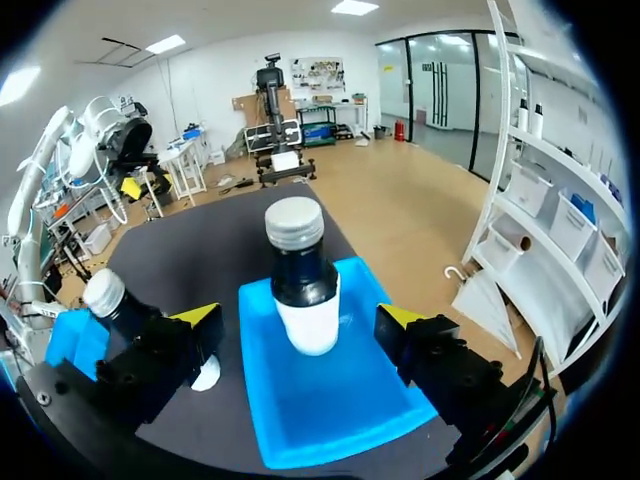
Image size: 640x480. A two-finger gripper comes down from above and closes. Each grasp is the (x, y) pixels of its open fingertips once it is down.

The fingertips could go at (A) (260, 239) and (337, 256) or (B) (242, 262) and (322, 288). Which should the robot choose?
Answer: A

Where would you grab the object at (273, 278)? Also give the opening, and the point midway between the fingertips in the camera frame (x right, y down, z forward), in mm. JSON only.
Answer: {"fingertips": [[259, 267], [333, 226]], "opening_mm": 68, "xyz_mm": [-6, 9, 157]}

